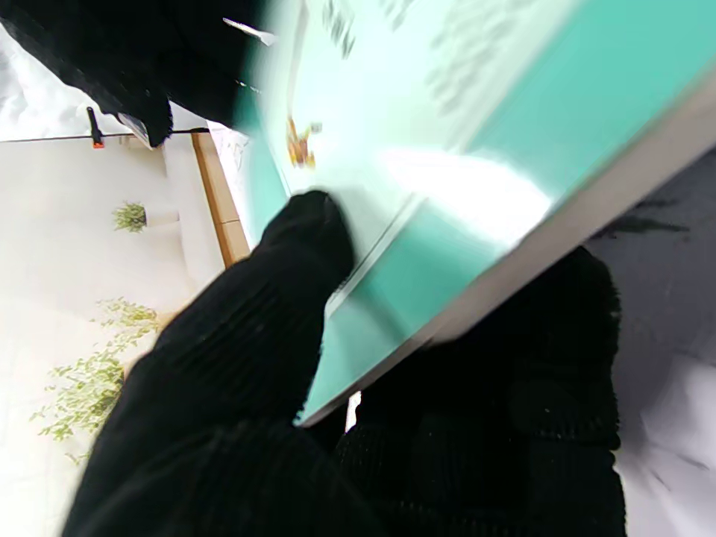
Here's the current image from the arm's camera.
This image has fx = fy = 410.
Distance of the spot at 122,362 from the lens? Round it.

65 cm

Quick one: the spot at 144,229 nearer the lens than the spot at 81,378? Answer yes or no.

no

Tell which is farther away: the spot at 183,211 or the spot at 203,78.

the spot at 183,211

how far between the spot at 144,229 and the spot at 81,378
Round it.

34 cm

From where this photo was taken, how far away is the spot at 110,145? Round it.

101 cm

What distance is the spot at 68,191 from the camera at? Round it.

89 cm

